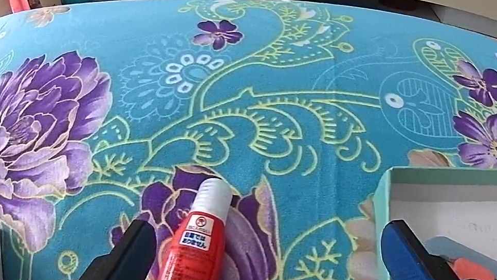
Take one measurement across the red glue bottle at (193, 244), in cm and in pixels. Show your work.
Real size ≈ 2.6 cm
Endpoints: (172, 238), (224, 255)
Apparent size = √((224 - 172)² + (255 - 238)²) = 55 px
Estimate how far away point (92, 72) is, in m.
0.24
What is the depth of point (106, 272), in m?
0.08
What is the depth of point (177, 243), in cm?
14.1
